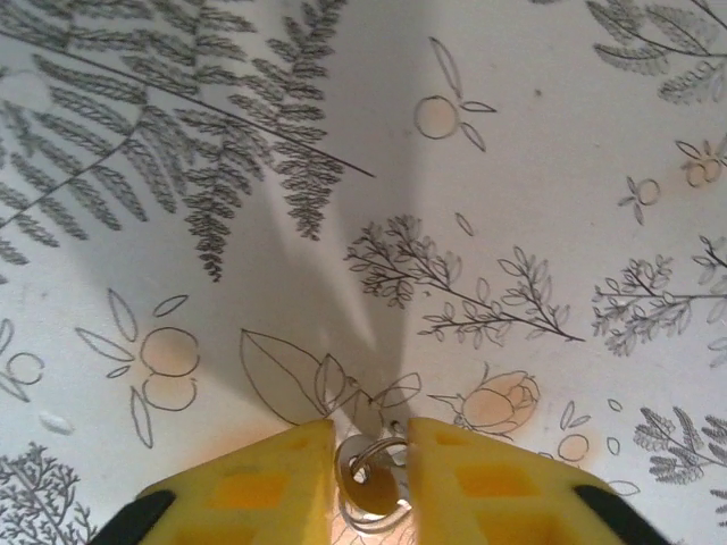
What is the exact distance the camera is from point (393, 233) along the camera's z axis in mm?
87

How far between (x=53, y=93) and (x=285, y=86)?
0.04m

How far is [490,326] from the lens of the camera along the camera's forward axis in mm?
97

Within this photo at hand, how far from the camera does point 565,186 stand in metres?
0.09

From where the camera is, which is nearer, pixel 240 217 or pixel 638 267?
pixel 240 217

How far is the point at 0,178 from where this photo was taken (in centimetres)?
7.1

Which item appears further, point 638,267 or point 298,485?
point 638,267

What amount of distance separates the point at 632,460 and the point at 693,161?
0.252 feet

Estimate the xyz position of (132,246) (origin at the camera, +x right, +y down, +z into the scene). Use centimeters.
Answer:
(-4.1, -0.4, 7.7)

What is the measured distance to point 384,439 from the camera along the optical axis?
0.10 m

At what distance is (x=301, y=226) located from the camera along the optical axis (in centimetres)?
8.3

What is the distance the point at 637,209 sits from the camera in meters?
0.10

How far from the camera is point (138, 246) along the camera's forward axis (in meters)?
0.08

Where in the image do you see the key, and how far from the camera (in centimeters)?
(369,491), 10.0 centimeters

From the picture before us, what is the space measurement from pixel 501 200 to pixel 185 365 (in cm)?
7.0

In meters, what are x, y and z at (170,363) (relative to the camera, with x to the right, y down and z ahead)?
(-0.037, 0.017, 0.084)

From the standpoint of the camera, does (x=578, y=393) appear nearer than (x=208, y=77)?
No

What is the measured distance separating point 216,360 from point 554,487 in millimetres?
62
